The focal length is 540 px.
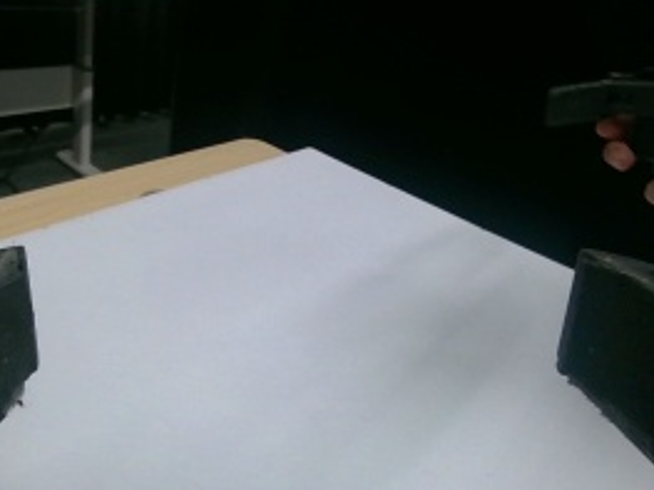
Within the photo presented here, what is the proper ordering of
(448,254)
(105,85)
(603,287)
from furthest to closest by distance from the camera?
(105,85) > (448,254) > (603,287)

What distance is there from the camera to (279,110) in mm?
1556

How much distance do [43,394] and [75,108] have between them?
1.83 metres

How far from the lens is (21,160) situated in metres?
1.95

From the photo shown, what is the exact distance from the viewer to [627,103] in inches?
14.50

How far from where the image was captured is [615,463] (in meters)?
0.39

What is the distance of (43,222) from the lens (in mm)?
481

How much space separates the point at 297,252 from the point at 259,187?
12.9 cm

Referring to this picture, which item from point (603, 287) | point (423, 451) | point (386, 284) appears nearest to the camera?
point (603, 287)

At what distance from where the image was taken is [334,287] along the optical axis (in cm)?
48.1

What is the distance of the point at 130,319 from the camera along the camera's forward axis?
378 millimetres

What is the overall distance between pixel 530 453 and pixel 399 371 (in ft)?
0.32

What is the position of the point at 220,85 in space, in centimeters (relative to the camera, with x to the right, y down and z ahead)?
(-33.8, -50.2, 166.3)

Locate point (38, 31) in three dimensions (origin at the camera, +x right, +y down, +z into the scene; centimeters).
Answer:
(-109.1, -81.4, 189.1)

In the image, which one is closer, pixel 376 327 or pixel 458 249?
pixel 376 327

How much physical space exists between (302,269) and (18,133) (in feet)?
7.05

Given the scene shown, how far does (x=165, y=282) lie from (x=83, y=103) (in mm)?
1683

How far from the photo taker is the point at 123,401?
0.32 m

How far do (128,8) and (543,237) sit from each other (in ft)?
6.58

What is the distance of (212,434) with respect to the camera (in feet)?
1.04

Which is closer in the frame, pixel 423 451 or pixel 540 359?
pixel 423 451

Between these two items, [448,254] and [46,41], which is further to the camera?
[46,41]

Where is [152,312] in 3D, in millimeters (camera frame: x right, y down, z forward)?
(-130, 50, 391)
